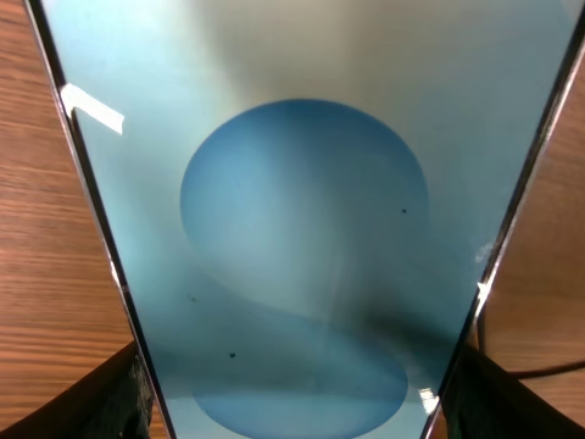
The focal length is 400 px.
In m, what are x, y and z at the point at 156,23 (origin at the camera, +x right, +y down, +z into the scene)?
(-0.016, -0.024, 0.048)

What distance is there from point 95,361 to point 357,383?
0.495ft

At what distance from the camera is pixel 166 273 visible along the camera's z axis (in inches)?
2.64

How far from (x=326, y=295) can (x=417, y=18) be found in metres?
0.045

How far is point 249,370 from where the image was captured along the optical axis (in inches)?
3.04

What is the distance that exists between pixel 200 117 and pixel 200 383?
5.3 centimetres

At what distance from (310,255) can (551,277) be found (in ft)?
0.665

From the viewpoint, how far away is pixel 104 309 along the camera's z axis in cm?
16.9

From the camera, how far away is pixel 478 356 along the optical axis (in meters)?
0.081

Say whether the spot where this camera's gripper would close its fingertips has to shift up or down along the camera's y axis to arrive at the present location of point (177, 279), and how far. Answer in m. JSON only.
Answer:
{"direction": "up", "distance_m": 0.024}

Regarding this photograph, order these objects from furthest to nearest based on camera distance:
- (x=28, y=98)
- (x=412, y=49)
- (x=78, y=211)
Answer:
(x=78, y=211)
(x=28, y=98)
(x=412, y=49)

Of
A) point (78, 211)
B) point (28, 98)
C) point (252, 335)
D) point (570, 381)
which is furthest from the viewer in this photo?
point (570, 381)

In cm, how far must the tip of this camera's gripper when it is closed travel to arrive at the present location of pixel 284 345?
2.4

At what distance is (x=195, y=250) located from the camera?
6.5cm

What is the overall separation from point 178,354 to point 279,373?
20 mm

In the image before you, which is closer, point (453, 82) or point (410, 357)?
point (453, 82)

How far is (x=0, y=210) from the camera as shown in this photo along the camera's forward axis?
0.454 feet

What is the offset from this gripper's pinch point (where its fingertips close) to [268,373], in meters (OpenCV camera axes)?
(-0.007, -0.004, -0.018)

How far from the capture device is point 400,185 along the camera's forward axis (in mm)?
61

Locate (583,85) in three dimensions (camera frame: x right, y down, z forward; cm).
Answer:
(11.5, -5.3, 15.2)

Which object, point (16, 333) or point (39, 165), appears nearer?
point (39, 165)

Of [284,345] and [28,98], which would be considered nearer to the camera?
[284,345]

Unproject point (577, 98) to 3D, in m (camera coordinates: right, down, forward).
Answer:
(0.115, -0.049, 0.155)

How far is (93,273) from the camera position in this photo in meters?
0.158

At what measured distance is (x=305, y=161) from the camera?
0.058 meters

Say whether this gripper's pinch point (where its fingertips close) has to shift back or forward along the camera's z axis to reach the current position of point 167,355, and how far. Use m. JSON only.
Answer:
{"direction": "back", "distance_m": 0.018}

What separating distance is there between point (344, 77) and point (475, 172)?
1.04 inches
